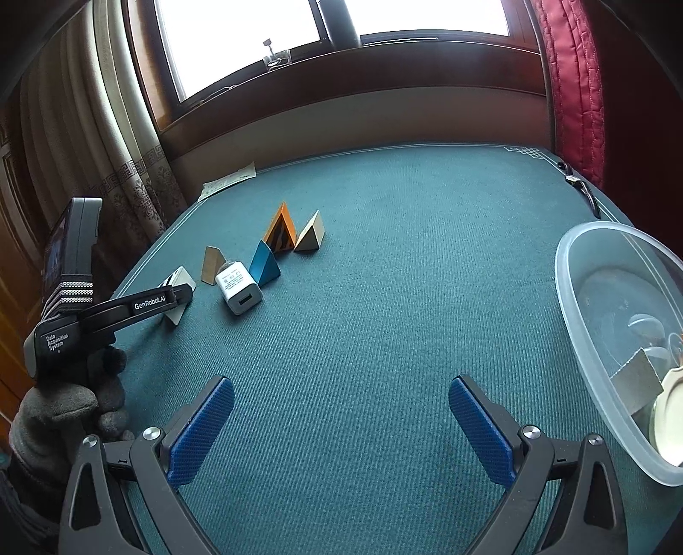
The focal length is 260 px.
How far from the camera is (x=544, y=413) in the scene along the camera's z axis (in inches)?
4.05

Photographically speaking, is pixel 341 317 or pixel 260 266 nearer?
pixel 341 317

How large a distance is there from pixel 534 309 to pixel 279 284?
0.205m

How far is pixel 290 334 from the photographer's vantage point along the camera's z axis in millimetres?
184

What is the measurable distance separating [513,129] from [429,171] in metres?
0.323

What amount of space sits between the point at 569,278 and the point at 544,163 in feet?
1.193

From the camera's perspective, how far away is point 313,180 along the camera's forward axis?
0.389 meters

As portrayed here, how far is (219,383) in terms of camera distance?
0.321 feet

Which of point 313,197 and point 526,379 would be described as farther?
point 313,197

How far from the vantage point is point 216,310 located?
8.78 inches

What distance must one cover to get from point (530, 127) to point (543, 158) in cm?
14.5

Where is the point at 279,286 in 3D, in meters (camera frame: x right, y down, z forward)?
(-0.056, -0.012, 0.224)

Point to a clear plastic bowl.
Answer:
[572,299]

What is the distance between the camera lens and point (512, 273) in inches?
6.90

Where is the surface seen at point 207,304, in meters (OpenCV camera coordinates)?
(-0.132, 0.003, 0.233)

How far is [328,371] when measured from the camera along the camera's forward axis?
0.517 ft

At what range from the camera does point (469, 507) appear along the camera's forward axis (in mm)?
84
